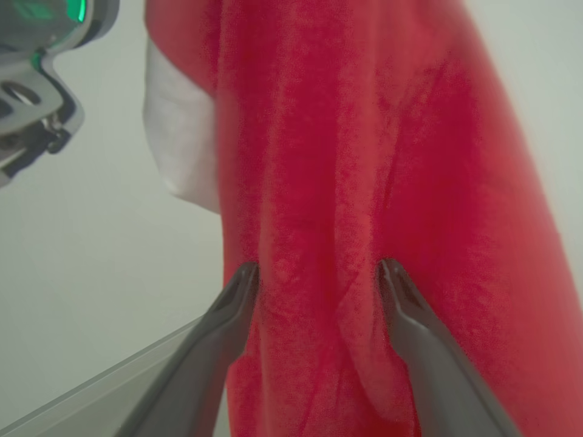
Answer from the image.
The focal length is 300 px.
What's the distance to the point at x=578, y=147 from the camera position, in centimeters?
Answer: 36.5cm
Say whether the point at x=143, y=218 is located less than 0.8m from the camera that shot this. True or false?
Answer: true
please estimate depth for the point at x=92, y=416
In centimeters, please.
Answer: 62.4cm
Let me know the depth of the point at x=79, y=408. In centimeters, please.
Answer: 61.0cm
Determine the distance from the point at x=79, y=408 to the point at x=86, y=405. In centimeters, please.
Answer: 1.6cm
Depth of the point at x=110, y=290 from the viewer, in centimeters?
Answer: 52.0cm
